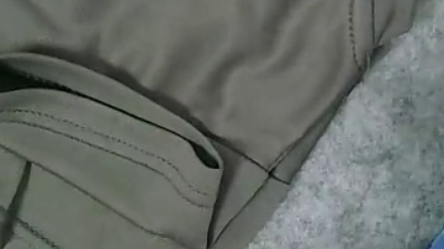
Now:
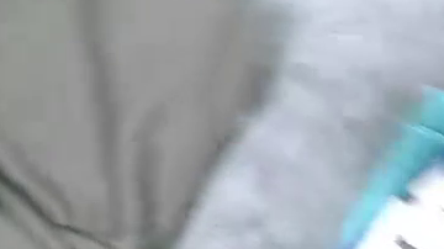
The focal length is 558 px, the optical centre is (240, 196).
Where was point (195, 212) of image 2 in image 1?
[325, 139]
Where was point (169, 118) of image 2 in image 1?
[310, 29]
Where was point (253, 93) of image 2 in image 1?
[409, 7]
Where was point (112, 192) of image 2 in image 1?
[237, 108]
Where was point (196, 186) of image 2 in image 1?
[330, 110]
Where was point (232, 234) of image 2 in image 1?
[362, 168]
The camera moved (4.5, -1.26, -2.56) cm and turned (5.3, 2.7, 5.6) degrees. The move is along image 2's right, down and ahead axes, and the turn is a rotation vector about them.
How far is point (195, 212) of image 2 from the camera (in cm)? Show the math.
Same point in image 1: (325, 139)
Lens distortion: small
Without the rotation = (325, 139) rotated by (-5.3, -2.7, -5.6) degrees = (295, 184)
Parallax in x = 295 − 195 = 100 px
Pixels from centre = 295 − 240 = 55 px
Depth = (focal length × move right − pixels from centre × move ahead) ÷ parallax = (558 × 4.5 − 55 × (-2.56)) ÷ 100 = (2511 − (-140.8)) ÷ 100 = 2651.8 ÷ 100 = 26.5 cm
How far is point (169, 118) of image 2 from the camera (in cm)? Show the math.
Same point in image 1: (310, 29)
Lens distortion: small
Without the rotation = (310, 29) rotated by (-5.3, -2.7, -5.6) degrees = (268, 80)
Parallax in x = 268 − 169 = 99 px
Pixels from centre = 268 − 240 = 28 px
Depth = (focal length × move right − pixels from centre × move ahead) ÷ parallax = (558 × 4.5 − 28 × (-2.56)) ÷ 99 = (2511 − (-71.68)) ÷ 99 = 2582.68 ÷ 99 = 26.1 cm
